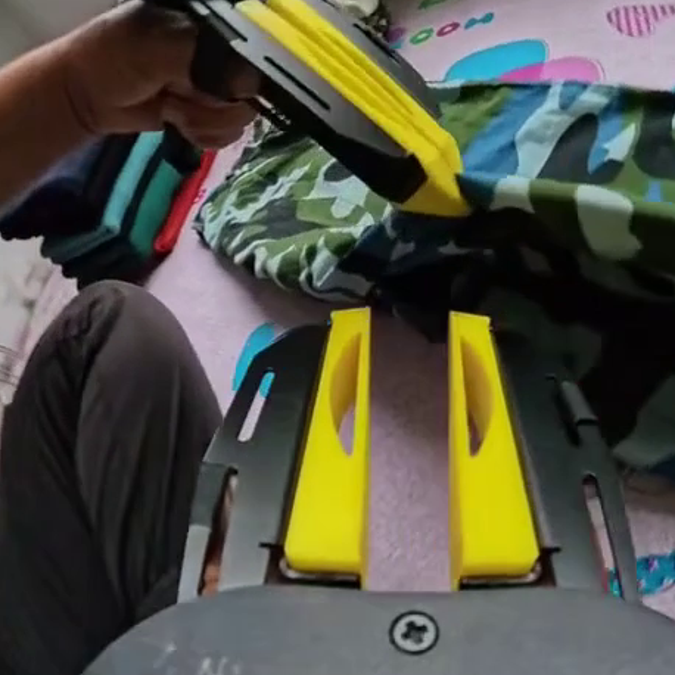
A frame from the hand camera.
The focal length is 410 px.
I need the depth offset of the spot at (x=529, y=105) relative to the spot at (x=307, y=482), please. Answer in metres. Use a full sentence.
Along the optical axis, the spot at (x=529, y=105) lies beyond the spot at (x=307, y=482) by 0.26 meters.

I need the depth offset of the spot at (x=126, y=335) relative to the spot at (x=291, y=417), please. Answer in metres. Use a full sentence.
Along the optical axis, the spot at (x=126, y=335) lies beyond the spot at (x=291, y=417) by 0.24 meters.

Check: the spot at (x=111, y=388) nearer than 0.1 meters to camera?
no

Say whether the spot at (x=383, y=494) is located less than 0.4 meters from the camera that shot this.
yes

